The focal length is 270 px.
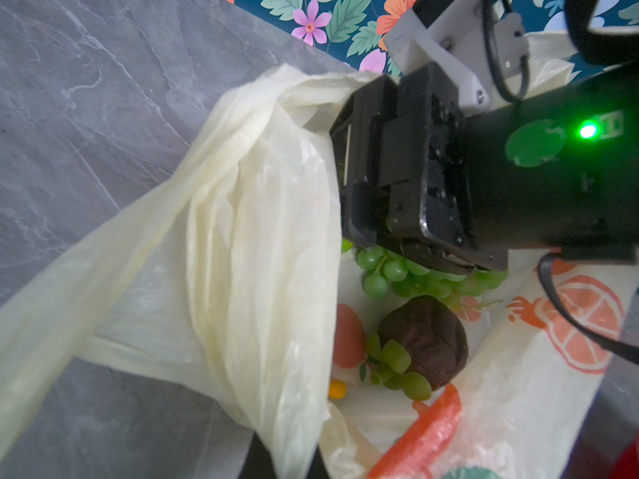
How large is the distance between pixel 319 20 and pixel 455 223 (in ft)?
1.40

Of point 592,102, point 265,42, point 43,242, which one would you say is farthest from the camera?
point 265,42

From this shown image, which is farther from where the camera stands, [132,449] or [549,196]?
[132,449]

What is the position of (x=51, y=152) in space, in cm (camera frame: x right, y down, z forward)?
(-17.7, -5.4, 15.8)

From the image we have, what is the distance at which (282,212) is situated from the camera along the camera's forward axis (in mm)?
75

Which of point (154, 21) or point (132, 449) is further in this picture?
point (154, 21)

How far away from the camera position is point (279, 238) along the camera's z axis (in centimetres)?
7.2

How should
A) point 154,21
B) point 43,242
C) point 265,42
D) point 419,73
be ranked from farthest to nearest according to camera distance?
point 265,42, point 154,21, point 43,242, point 419,73

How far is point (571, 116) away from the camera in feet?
0.29

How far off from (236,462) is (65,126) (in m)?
0.23

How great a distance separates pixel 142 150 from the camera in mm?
191

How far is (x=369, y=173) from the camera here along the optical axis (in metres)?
0.10

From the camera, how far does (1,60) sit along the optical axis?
0.549ft

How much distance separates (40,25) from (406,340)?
0.36 metres

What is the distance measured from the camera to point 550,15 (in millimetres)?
442

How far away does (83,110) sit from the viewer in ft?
0.60

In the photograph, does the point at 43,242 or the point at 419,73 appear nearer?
the point at 419,73

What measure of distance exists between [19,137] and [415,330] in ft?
0.93

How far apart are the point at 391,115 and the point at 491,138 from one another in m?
0.04

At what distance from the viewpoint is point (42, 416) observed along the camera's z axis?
107 mm

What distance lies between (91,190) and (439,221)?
203 millimetres

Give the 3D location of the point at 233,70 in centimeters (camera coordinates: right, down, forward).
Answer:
(-9.7, -17.7, 28.9)

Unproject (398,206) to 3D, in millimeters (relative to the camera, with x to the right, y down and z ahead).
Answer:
(27, -11, 99)
